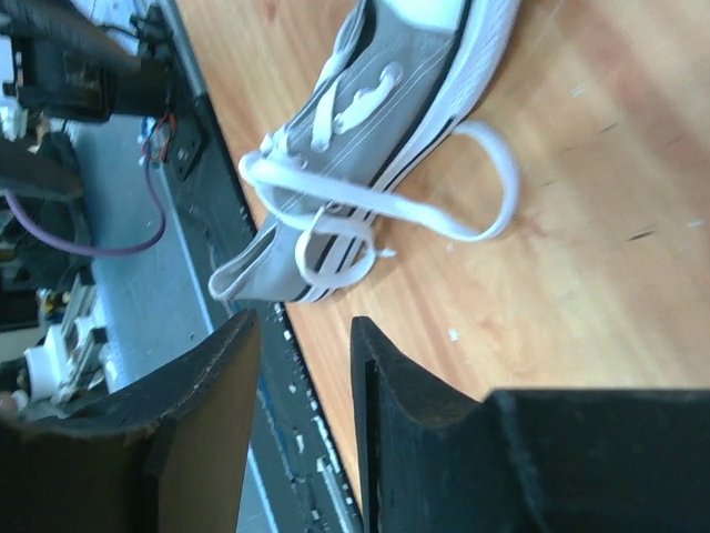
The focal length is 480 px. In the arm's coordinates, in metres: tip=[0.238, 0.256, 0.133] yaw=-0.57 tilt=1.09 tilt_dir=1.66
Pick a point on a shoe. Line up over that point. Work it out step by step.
Shoe: pixel (411, 67)
Spot straight below the gripper: (508, 283)
Gap right in the image ~ -0.023 m
Gap up in the image ~ 0.097 m
Image right, in the arm's axes = (cos(yaw), sin(yaw)) = (cos(-0.57), sin(-0.57)) = (0.842, -0.540)
Image up, in the arm's axes = (-sin(yaw), cos(yaw)) = (0.540, 0.842)
Move = gap right * image right + gap up * image up = -0.023 * (0.842, -0.540) + 0.097 * (0.540, 0.842) = (0.033, 0.094) m
Goal = tip + move = (0.238, 0.256) + (0.033, 0.094) = (0.271, 0.350) m
Length of the move = sqrt(0.033**2 + 0.094**2) = 0.100 m
Lined up before moving (within 0.02 m)? 0.100 >= 0.02, so no
